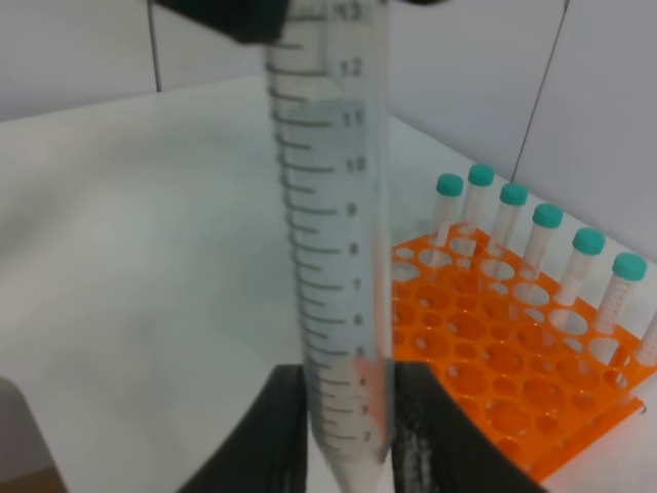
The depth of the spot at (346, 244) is 10.2 cm.
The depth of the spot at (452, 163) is 75.7 cm.
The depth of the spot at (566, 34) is 63.2 cm.
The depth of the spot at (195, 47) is 84.3 cm.
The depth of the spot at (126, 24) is 78.3 cm.
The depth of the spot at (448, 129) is 79.4 cm.
